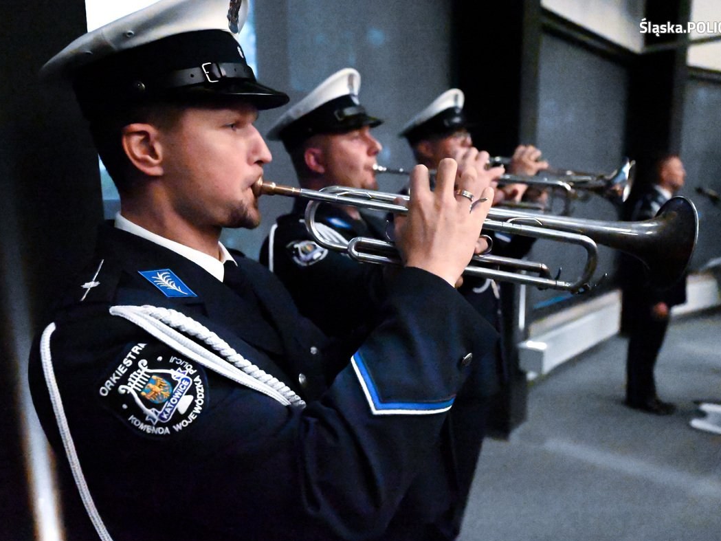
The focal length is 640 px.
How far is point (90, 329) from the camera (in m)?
0.603
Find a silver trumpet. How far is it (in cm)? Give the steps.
Pixel: (629, 238)
Opposite edges: (256, 192), (692, 251)
Size in the image = √((692 - 256)² + (251 - 192)²) = 440 px
Actual size ≈ 56.4 cm
Distance from the camera = focal length × actual size / size in the image = 640 × 56.4 / 440 = 82.0 cm
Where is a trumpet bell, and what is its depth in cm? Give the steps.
Pixel: (669, 243)
Opposite edges: (655, 286), (684, 197)
Size in the image = √((684 - 655)² + (286 - 197)²) = 94 px
Actual size ≈ 12.1 cm
Distance from the camera = focal length × actual size / size in the image = 640 × 12.1 / 94 = 82.4 cm
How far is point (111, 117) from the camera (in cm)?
69.1
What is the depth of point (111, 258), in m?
0.669
